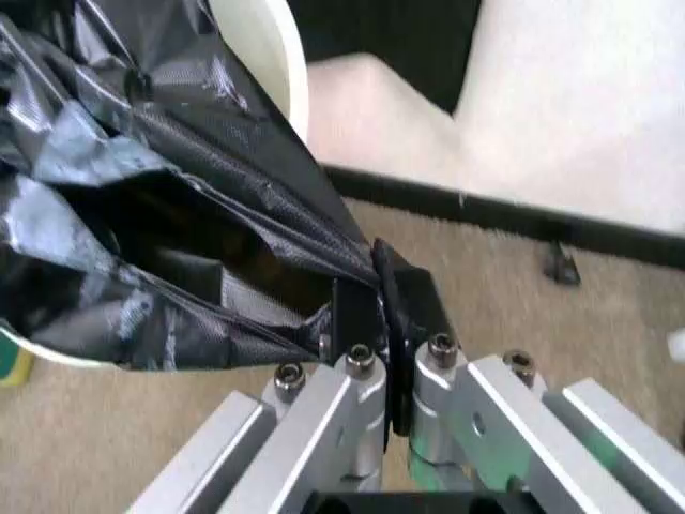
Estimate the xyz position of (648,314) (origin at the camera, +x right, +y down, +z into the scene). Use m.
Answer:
(0.453, 0.059, 0.500)

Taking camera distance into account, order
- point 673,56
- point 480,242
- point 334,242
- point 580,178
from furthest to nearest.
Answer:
1. point 480,242
2. point 580,178
3. point 673,56
4. point 334,242

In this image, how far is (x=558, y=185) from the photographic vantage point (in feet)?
1.497

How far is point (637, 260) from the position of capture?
0.503 metres

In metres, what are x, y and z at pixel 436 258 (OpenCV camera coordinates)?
(0.161, -0.002, 0.571)

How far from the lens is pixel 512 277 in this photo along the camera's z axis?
551 millimetres

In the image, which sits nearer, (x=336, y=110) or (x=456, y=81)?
(x=456, y=81)

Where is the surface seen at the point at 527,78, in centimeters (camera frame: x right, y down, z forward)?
(21.0, -15.1, 38.3)

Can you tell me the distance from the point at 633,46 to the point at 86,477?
739mm

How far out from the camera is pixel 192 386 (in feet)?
1.685

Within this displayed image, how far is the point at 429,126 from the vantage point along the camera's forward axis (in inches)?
18.31

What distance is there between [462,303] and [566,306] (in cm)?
15.4

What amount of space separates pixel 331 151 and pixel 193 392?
0.344 m

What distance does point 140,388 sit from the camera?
1.695ft

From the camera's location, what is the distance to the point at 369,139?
1.674ft

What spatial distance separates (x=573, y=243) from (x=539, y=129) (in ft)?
0.592

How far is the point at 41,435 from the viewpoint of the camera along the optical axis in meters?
0.487

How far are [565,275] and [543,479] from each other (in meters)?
0.562

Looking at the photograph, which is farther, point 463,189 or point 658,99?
point 463,189

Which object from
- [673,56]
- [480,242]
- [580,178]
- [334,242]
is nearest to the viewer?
[334,242]

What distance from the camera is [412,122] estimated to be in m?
0.470

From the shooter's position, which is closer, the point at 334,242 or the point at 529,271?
the point at 334,242

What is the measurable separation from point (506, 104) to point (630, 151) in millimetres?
147
